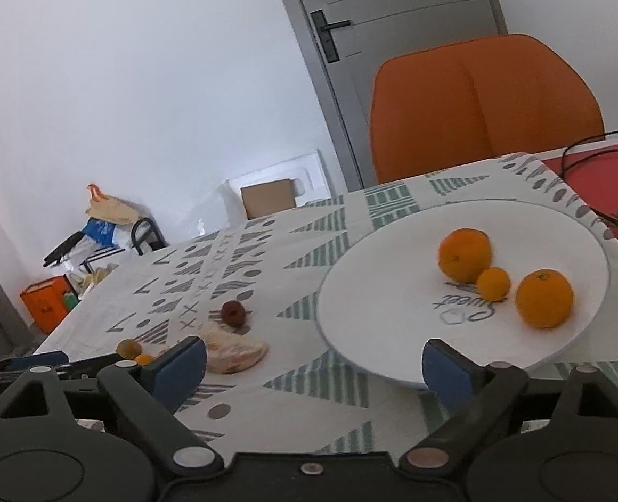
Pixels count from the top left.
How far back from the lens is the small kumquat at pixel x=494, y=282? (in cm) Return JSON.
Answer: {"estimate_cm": 25.1}
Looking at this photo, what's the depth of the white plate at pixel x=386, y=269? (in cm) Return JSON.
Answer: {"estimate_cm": 32.0}
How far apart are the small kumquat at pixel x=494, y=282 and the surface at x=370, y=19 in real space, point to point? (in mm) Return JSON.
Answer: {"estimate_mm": 1534}
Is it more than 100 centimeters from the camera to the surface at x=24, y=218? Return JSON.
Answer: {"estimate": true}
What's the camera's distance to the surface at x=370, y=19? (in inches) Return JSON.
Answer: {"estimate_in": 56.2}
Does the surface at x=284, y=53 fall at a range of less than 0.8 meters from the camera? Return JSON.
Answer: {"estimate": false}
